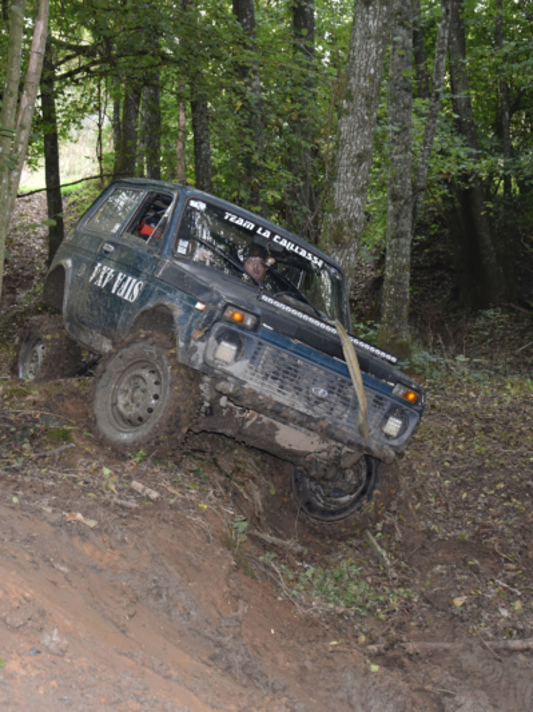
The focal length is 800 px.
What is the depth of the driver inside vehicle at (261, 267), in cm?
664.8
